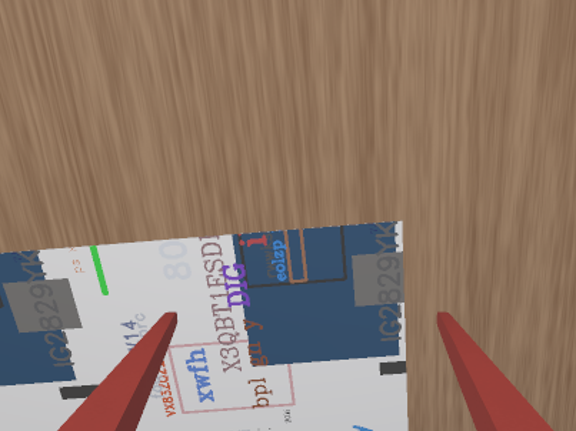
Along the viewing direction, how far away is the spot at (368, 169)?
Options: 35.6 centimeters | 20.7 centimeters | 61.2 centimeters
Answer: 20.7 centimeters
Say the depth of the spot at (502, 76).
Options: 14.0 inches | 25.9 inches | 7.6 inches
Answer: 7.6 inches
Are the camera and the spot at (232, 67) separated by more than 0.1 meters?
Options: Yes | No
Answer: Yes
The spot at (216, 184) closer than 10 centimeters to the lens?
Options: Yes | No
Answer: No
